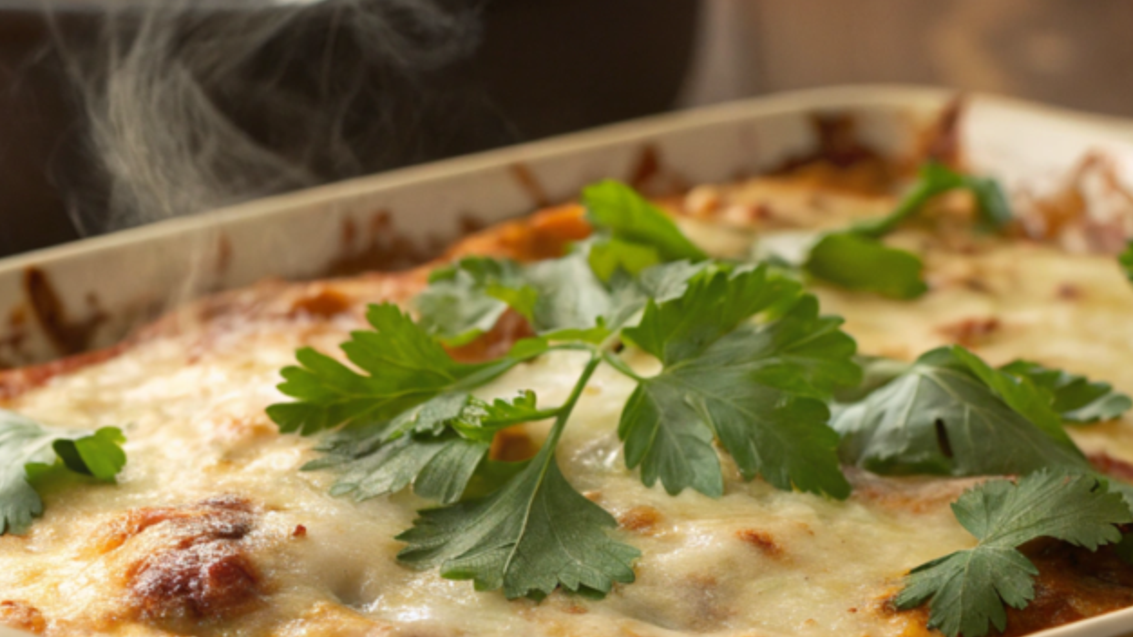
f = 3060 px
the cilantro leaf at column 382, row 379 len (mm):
41
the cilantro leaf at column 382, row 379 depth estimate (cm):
46.4
